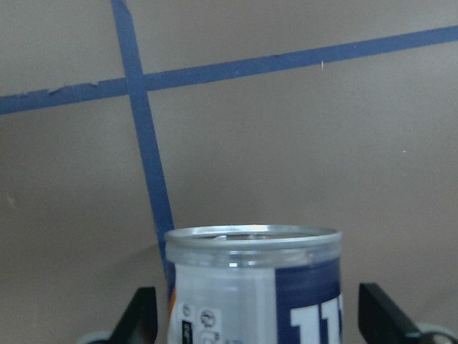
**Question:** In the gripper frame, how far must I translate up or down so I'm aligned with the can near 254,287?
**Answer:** 0.5 in up

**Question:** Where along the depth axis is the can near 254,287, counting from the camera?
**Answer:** approximately 5.4 in

